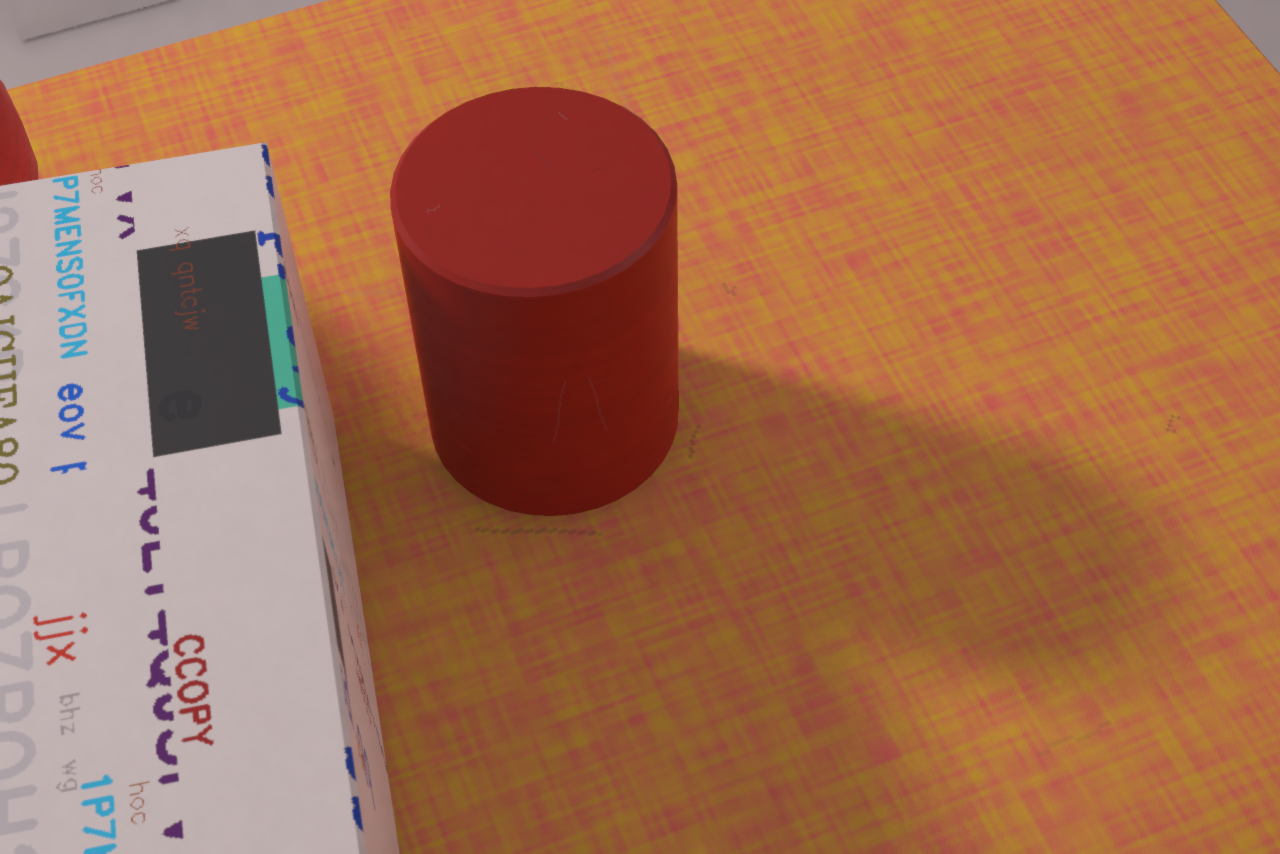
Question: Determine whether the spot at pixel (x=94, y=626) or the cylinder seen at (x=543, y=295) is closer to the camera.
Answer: The spot at pixel (x=94, y=626).

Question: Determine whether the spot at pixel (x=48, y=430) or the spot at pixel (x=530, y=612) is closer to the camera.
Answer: The spot at pixel (x=48, y=430).

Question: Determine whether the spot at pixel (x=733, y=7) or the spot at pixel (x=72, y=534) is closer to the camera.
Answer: The spot at pixel (x=72, y=534).

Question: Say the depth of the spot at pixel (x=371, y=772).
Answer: 27.0 cm.

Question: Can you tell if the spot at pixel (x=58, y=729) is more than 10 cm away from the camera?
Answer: Yes.

